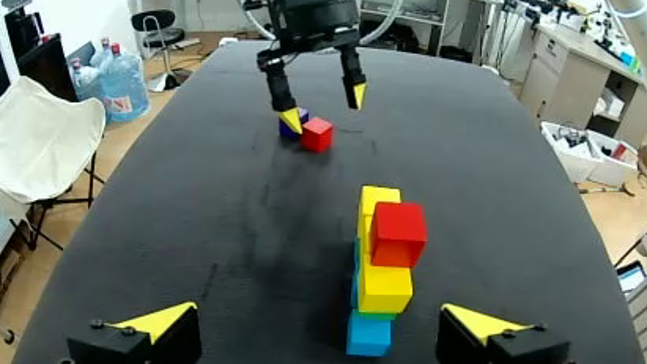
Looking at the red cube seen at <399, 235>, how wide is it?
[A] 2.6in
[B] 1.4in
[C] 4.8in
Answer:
B
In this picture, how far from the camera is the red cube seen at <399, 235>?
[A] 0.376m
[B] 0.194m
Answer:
B
